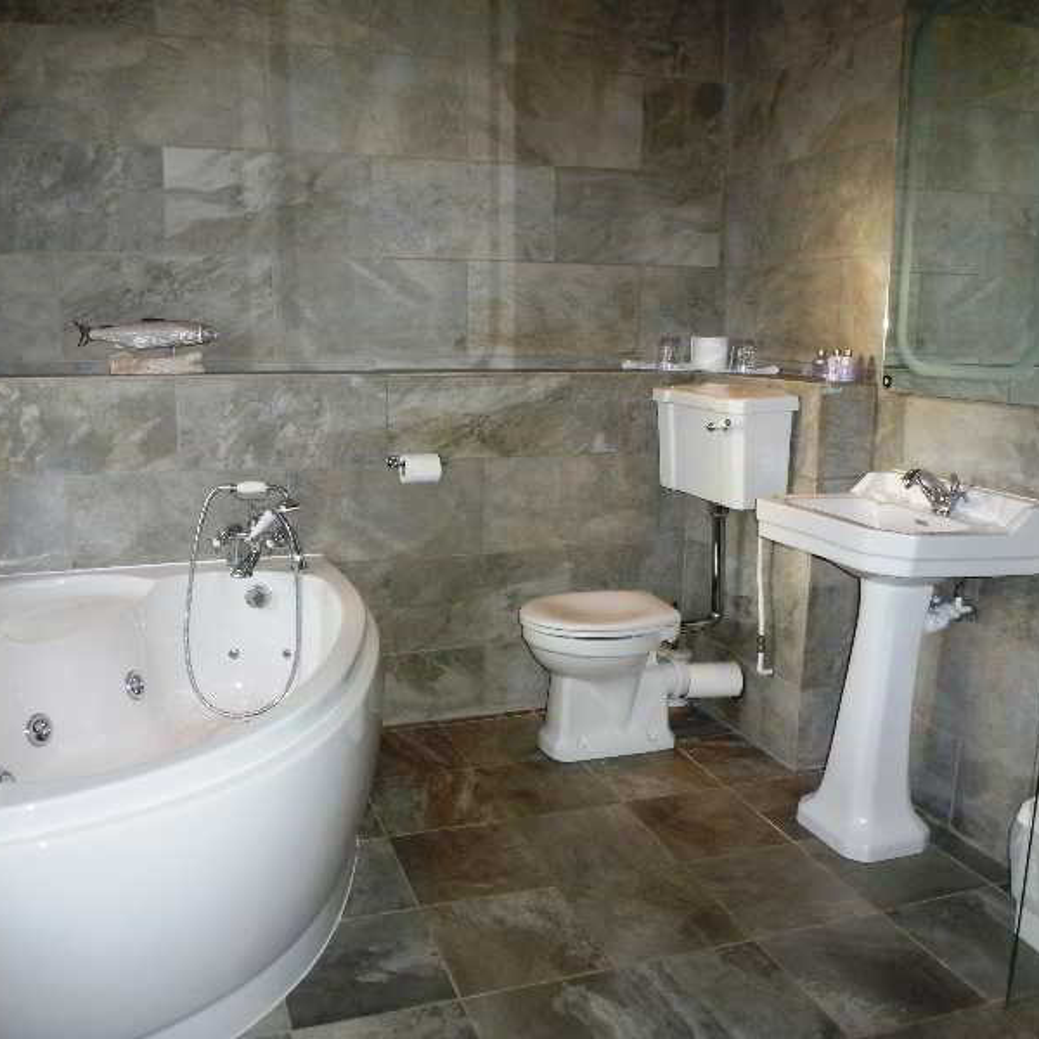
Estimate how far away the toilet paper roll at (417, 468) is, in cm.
283.7
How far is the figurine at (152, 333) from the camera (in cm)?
271.7
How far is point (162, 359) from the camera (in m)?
2.681
